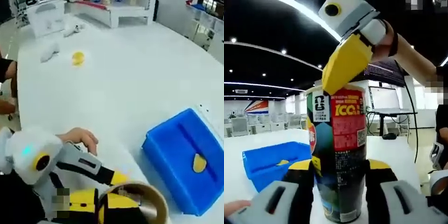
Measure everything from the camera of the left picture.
How far from the camera would you say the spot at pixel (22, 99) is? Tell me briefly. -> 44cm, roughly.
Please identify which of the spot at pixel (13, 41) and the white table at (147, 75) is nearest the camera. Tell me briefly. -> Pretty sure it's the white table at (147, 75).
How far back from the lens is the spot at pixel (192, 170)? Tell me briefly. -> I'd say 31cm.
